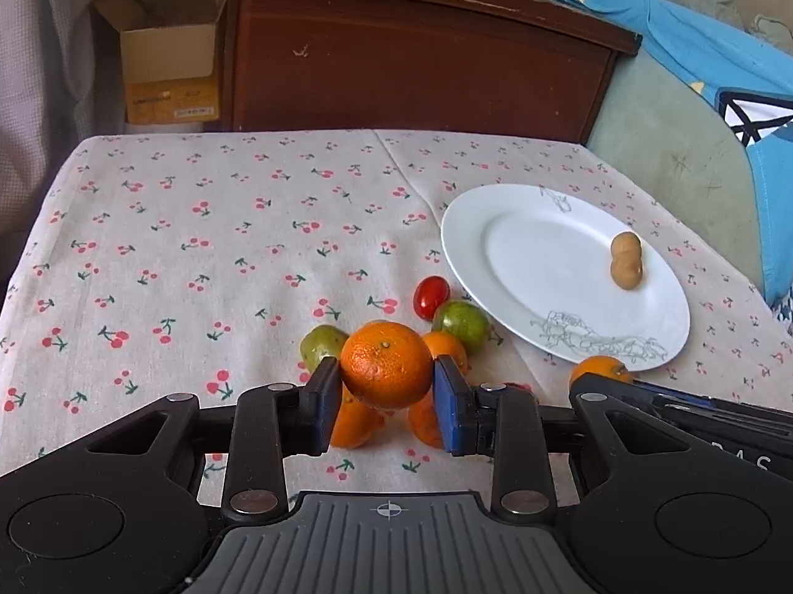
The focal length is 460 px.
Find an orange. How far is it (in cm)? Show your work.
Location: (384, 359)
Opposite edges: (386, 321), (386, 409)
Apparent span = 409 - 321 = 88 px
True span ≈ 2.9 cm
Depth = focal length × true span / apparent span = 460 × 2.9 / 88 = 15.2 cm
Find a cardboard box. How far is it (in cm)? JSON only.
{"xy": [171, 69], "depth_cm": 48.6}
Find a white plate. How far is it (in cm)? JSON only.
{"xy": [529, 250], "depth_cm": 33.8}
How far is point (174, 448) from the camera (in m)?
0.072
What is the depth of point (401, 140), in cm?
44.3
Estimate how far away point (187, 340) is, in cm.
22.3
